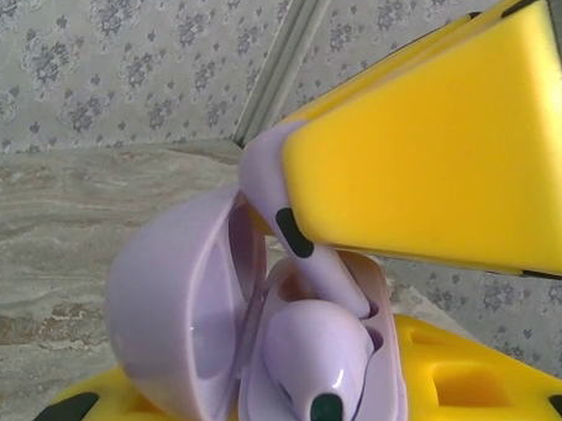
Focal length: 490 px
Input: Turning the photo upside down by flipping it top to bottom, on which side would the round lilac plastic charging case at (x=190, y=298) appear, right or left?
Output: Left.
Input: Suppose the right side of the image were blacked out. Would the part of the round lilac plastic charging case at (x=190, y=298) be hidden?
Output: No.
